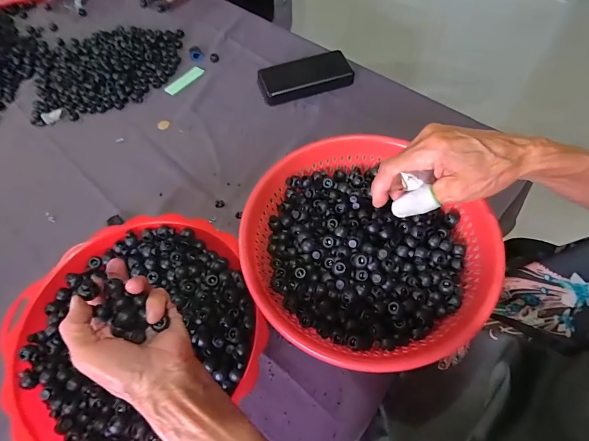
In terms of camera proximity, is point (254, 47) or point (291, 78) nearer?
point (291, 78)

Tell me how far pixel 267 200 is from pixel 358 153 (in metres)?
0.13

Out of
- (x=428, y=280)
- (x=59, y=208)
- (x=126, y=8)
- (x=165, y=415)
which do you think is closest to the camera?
(x=165, y=415)

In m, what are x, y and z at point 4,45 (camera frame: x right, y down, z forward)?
(-0.558, -0.337, 0.672)

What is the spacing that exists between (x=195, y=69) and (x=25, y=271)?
1.408 feet

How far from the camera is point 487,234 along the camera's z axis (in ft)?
1.17

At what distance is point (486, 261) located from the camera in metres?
0.35

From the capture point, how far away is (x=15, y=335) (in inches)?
13.35

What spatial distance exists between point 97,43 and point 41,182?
12.42 inches

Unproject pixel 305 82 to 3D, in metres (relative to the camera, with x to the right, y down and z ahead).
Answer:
(0.018, -0.230, 0.580)

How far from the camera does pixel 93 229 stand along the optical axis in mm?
483

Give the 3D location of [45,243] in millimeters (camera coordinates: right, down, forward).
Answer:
(-339, 32, 475)

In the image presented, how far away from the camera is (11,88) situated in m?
0.64

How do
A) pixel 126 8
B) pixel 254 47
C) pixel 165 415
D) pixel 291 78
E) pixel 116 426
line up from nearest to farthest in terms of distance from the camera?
pixel 165 415
pixel 116 426
pixel 291 78
pixel 254 47
pixel 126 8

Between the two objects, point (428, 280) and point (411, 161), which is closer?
point (411, 161)

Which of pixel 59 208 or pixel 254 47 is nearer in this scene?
pixel 59 208

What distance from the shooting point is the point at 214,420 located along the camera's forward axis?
256 millimetres

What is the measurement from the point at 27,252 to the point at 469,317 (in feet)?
1.79

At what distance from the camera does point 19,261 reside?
1.522ft

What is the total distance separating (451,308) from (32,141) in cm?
66.9

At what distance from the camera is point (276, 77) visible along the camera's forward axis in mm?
595

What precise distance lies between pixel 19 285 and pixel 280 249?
0.34 m

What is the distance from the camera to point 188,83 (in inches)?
25.02
